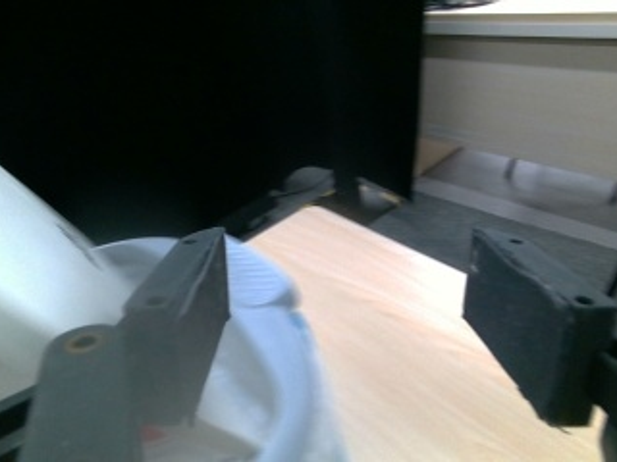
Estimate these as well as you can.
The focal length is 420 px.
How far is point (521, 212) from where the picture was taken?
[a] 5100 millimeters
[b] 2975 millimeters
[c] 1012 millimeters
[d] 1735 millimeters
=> [d] 1735 millimeters
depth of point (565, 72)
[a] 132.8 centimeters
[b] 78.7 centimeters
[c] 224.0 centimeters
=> [a] 132.8 centimeters
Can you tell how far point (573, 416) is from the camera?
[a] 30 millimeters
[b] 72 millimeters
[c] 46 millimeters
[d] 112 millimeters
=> [b] 72 millimeters
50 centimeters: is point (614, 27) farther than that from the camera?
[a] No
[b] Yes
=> [b] Yes
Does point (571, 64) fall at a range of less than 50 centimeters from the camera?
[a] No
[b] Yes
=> [a] No
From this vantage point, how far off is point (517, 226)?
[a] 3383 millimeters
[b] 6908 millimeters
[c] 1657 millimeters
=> [c] 1657 millimeters
